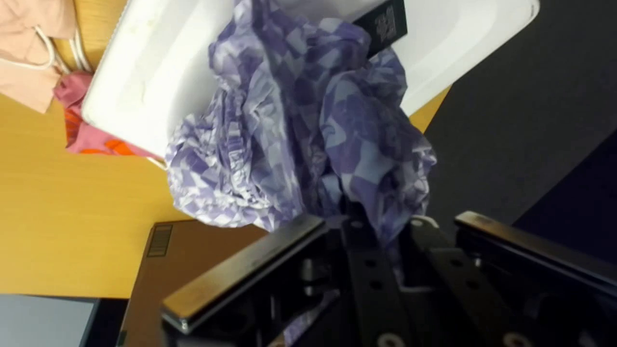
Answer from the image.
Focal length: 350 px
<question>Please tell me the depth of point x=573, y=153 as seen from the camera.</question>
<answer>Close to 5.5 feet.</answer>
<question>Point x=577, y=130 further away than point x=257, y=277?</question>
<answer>yes</answer>
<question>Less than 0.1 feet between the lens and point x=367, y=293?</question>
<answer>no</answer>
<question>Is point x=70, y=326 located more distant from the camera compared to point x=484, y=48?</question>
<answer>yes</answer>
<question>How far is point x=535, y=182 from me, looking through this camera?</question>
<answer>Roughly 6.0 feet from the viewpoint.</answer>
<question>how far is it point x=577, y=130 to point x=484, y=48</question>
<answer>About 5.4 feet.</answer>
